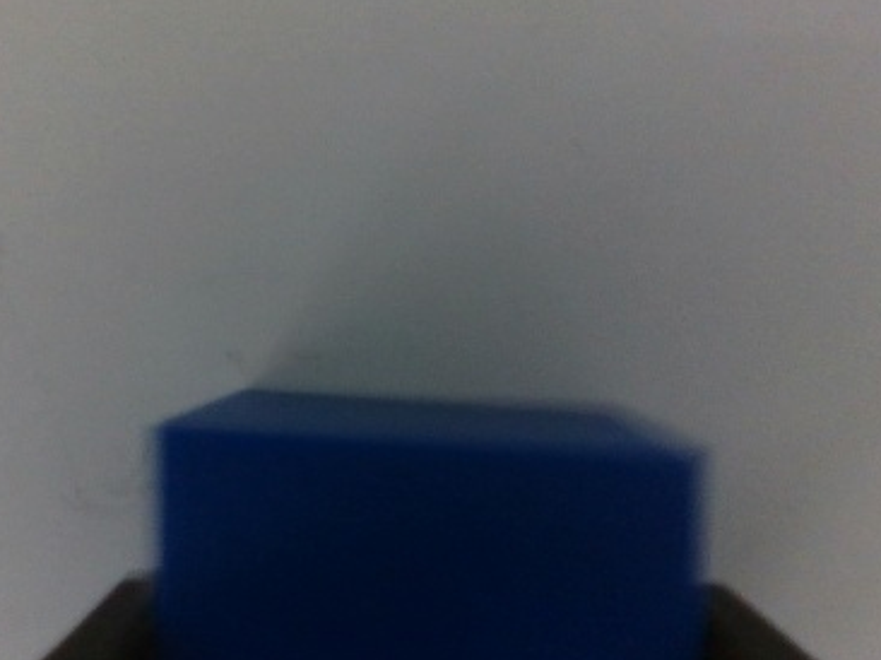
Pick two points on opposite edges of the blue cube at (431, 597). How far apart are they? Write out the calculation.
Physical size ≈ 5.1 cm
Edge pixels: (157, 597), (701, 597)
Apparent size = 701 - 157 = 544 px
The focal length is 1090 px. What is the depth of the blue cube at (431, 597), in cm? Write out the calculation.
Depth = focal length · physical size / apparent size = 1090 · 5.1 / 544 = 10.2 cm
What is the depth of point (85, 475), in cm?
15.9
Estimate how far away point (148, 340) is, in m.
0.156
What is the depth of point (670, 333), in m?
0.151
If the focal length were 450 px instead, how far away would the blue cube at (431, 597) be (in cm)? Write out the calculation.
Depth = focal length · physical size / apparent size = 450 · 5.1 / 544 = 4.2 cm
